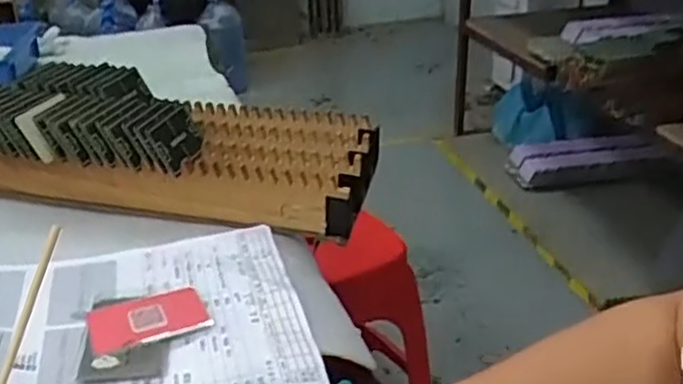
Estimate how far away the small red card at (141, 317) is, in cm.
52.6
